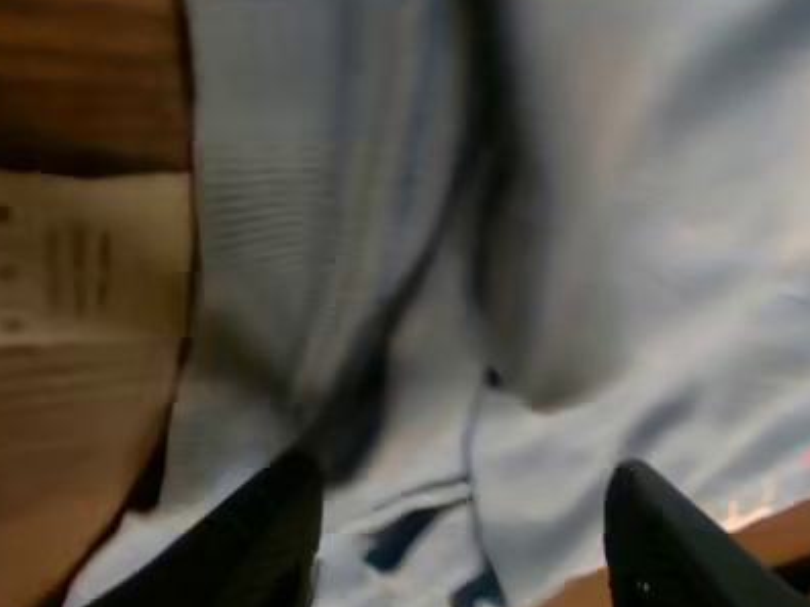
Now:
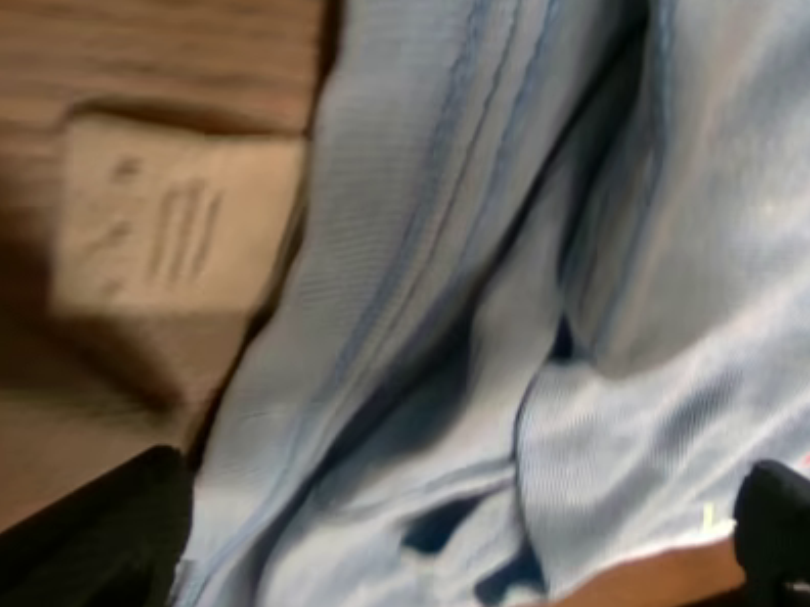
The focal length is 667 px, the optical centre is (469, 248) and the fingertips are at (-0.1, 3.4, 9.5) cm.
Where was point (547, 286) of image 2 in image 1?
[466, 317]
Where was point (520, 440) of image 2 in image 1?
[472, 457]
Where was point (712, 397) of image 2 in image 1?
[672, 412]
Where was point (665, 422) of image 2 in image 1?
[625, 436]
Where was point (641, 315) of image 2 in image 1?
[568, 341]
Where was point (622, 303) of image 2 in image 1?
[544, 331]
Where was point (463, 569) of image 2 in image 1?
[427, 582]
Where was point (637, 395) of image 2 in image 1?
[590, 412]
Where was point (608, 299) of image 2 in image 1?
[528, 328]
